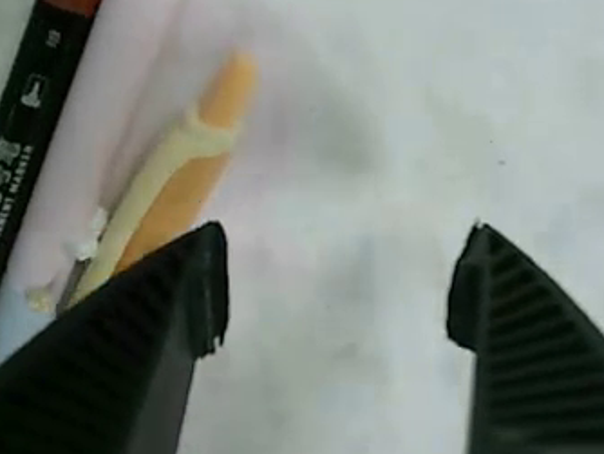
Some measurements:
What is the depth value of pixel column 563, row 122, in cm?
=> Estimated at 16.0 cm.
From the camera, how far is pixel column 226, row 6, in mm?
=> 155 mm.
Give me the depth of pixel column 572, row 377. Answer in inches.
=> About 3.9 in.
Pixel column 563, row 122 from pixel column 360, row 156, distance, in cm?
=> Roughly 4.0 cm in a straight line.
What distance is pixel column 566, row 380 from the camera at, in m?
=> 0.099 m, roughly.
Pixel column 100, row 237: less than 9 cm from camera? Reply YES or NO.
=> NO
